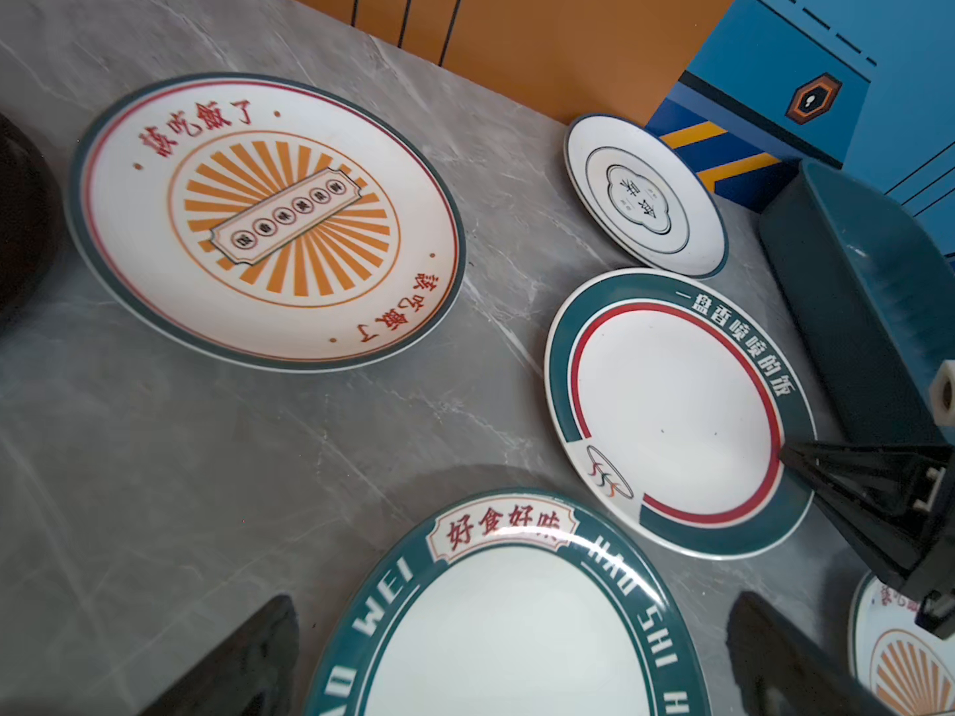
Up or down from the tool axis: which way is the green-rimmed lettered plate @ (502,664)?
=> Down.
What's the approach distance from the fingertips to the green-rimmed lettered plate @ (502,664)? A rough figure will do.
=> 2 in.
